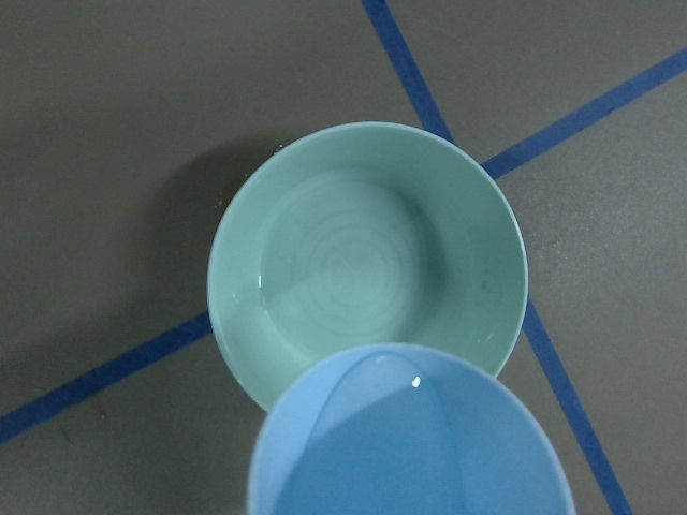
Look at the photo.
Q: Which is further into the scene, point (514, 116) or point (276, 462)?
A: Point (514, 116)
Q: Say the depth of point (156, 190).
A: Approx. 8.3 inches
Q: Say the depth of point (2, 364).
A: Approx. 8.1 inches
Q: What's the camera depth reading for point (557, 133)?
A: Approx. 9.2 inches
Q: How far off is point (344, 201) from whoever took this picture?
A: Approx. 8.4 inches
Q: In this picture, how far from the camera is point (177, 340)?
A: Approx. 8.4 inches
